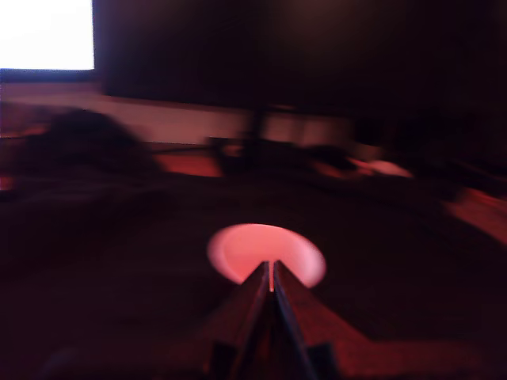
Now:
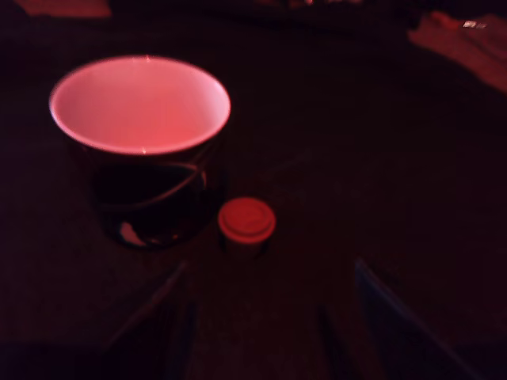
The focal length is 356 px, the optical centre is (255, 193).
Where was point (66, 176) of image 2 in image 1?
[181, 290]
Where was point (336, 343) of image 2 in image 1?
out of view
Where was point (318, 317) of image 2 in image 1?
out of view
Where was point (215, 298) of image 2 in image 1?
out of view
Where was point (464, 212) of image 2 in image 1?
[484, 362]
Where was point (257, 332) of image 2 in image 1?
out of view
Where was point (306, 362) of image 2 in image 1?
out of view
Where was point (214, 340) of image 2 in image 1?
out of view
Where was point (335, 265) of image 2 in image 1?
out of view
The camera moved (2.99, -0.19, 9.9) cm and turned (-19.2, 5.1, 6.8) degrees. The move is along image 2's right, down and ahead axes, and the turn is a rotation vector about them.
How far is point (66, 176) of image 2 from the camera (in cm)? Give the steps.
Same point in image 1: (181, 290)
Lens distortion: small
Corrected for the turn = (181, 290) rotated by (19.2, -5.1, -6.8) degrees = (155, 179)
Parallax in x = 155 - 66 = 89 px
Pixels from centre = 155 - 255 = -100 px
Depth = (focal length * move right - pixels from centre * move ahead) / parallax = (356 * 2.99 - (-100) * 9.9) / 89 = (1064.44 - (-990)) / 89 = 2054.44 / 89 = 23.1 cm
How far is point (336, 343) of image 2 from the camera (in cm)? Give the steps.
Same point in image 1: out of view, so can't triangulate
Depth ~ 17.6 cm
